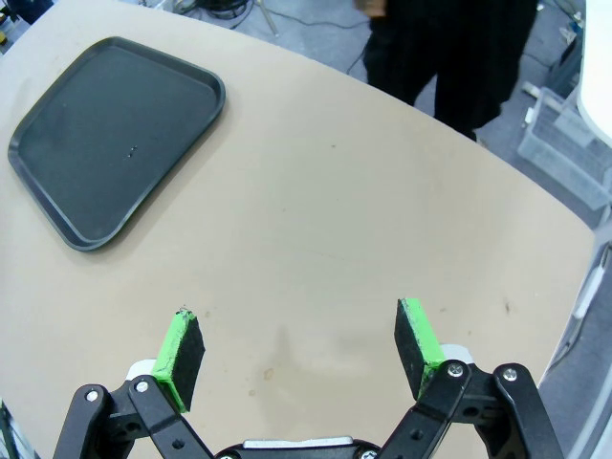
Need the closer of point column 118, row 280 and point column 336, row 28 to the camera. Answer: point column 118, row 280
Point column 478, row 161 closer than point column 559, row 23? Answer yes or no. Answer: yes
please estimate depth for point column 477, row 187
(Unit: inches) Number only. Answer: 13.2
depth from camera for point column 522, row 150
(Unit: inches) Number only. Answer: 55.1
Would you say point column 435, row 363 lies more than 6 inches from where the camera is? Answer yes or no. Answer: no
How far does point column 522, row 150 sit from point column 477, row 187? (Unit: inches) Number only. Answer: 55.1
